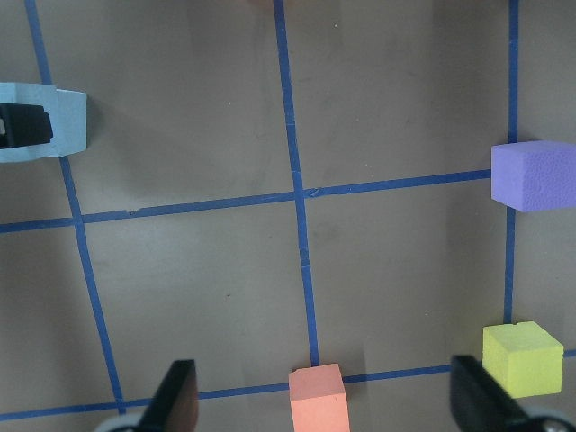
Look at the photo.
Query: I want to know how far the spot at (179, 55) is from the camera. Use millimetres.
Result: 421 millimetres.
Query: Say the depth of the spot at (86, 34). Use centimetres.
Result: 41.4 centimetres.
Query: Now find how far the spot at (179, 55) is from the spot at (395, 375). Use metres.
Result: 0.448 metres.
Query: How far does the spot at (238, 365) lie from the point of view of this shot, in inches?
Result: 20.1 inches.
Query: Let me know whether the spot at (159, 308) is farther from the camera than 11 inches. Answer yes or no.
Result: Yes.
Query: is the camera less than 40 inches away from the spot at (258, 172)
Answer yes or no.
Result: Yes.
